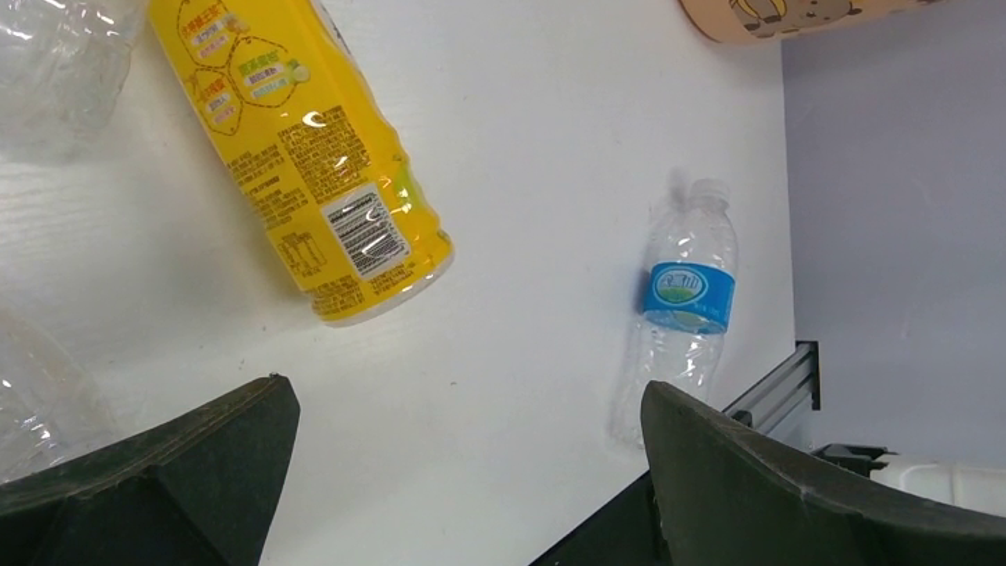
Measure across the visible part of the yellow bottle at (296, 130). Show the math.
Real span ≈ 6.0 cm
Opposite edges: (230, 169), (368, 90)
Apparent span = √((368 − 230)² + (169 − 90)²) = 159 px
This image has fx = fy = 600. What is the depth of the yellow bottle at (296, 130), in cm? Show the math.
Depth = focal length × real span ÷ apparent span = 600 × 6.0 ÷ 159 = 22.6 cm
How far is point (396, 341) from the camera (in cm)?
32.3
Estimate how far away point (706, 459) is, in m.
0.104
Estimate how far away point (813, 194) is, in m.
0.724
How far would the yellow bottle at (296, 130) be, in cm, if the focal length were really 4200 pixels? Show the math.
Depth = focal length × real span ÷ apparent span = 4200 × 6.0 ÷ 159 = 158.5 cm
